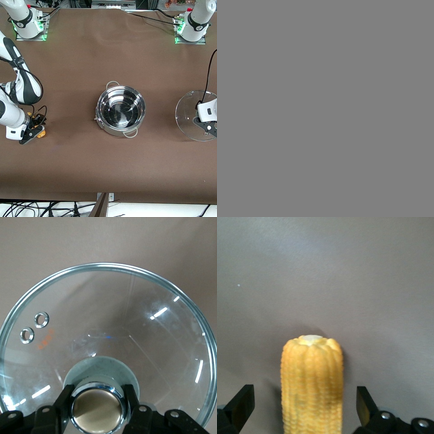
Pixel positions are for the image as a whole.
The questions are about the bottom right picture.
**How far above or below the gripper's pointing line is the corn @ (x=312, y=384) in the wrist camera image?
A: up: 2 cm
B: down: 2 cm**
A

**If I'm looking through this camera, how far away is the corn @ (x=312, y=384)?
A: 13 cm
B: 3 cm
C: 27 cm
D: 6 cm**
A

